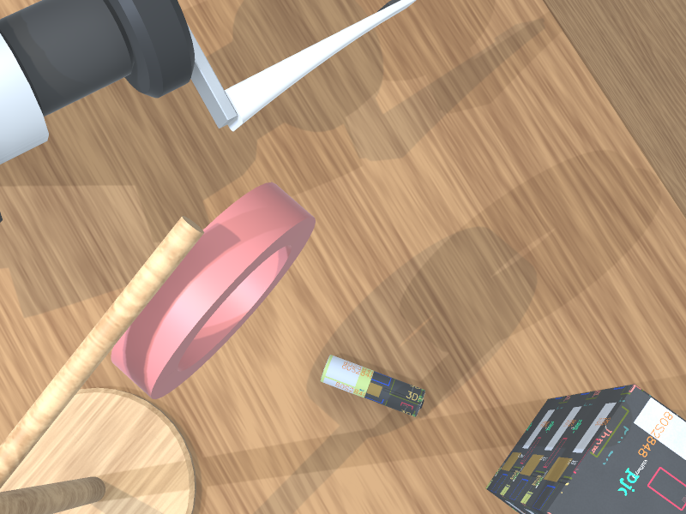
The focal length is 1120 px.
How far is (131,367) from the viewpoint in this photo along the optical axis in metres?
0.477

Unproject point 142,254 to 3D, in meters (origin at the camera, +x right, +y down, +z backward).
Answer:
(-0.132, -0.002, -0.734)

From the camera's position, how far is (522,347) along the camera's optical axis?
2.375 ft

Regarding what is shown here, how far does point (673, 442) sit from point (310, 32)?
1.279 ft

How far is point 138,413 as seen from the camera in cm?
70.4

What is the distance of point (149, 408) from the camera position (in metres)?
0.705

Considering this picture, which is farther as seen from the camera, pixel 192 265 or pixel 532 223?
pixel 532 223

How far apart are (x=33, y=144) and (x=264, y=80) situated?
0.380ft

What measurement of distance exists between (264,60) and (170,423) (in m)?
0.250

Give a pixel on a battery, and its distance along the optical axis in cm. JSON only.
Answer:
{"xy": [373, 385], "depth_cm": 70.2}

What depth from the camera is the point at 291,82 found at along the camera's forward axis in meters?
0.559

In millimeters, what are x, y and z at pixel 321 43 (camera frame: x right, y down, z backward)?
(-11, -108, -566)

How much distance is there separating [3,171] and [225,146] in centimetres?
14.9

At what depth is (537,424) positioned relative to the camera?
2.255 ft

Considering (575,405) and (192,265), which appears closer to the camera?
(192,265)

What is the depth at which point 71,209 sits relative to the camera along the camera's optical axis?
73.9 cm

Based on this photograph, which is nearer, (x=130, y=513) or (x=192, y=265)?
(x=192, y=265)

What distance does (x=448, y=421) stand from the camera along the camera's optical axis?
2.351ft
